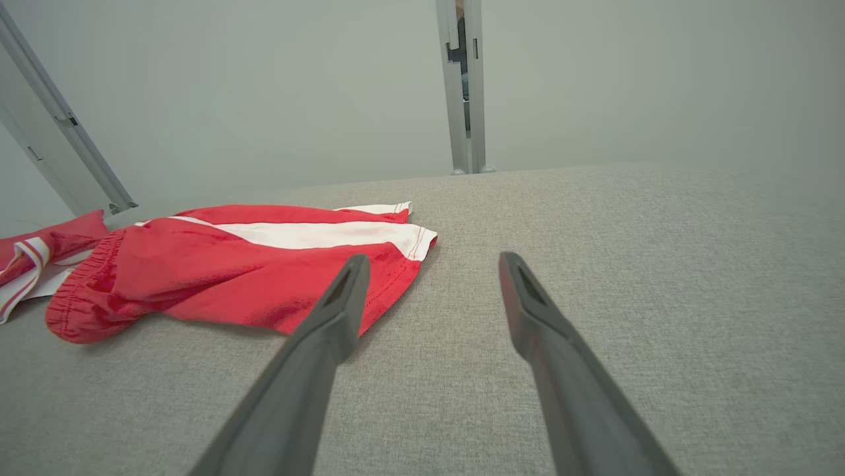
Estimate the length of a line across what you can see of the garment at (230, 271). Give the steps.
Actual size ~ 28.8 cm
Opposite edges: (68, 277), (420, 264)
Size in the image = sqrt((420 - 68)**2 + (277 - 264)**2) = 352 px
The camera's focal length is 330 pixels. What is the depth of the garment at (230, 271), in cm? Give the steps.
Depth = focal length * actual size / size in the image = 330 * 28.8 / 352 = 27.0 cm
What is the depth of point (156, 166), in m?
0.869
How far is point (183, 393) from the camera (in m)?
0.222
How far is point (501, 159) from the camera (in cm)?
75.3
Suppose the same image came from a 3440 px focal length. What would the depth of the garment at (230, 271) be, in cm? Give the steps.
Depth = focal length * actual size / size in the image = 3440 * 28.8 / 352 = 281.5 cm
